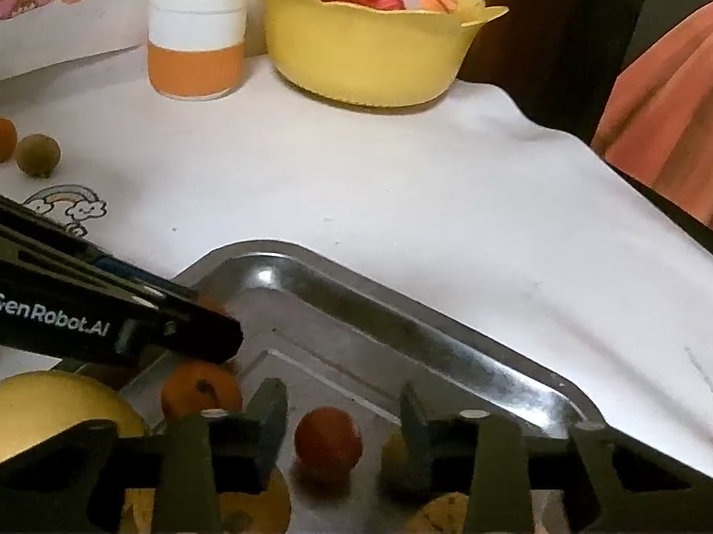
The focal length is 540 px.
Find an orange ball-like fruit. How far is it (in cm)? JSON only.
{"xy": [327, 440], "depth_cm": 17.4}
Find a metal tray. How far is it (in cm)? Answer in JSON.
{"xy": [343, 340], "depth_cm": 23.7}
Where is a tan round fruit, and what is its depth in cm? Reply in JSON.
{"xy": [21, 412], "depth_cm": 12.8}
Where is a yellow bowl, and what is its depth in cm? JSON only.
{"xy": [351, 53], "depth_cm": 37.1}
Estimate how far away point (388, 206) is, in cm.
32.9
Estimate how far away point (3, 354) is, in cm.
19.6
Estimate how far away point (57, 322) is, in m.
0.11
